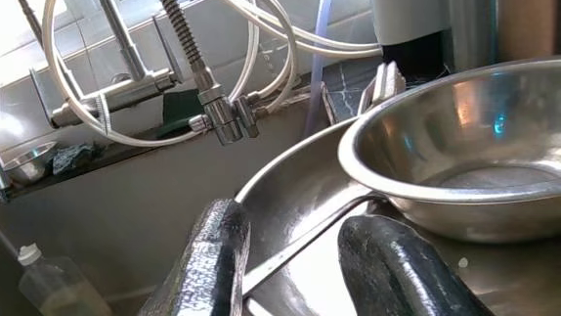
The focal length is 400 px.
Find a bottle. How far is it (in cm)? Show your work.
Position in the image: (54, 283)
Opposite edges: (40, 310), (80, 272)
Apparent size = sqrt((80 - 40)^2 + (310 - 272)^2) = 55 px
True size: about 8.1 cm
Distance from the camera = focal length * true size / apparent size = 400 * 8.1 / 55 = 58.9 cm
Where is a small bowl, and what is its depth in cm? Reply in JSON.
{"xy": [27, 168], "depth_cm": 55.7}
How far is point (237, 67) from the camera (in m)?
0.504
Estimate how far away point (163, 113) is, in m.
0.532
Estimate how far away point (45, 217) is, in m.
0.590
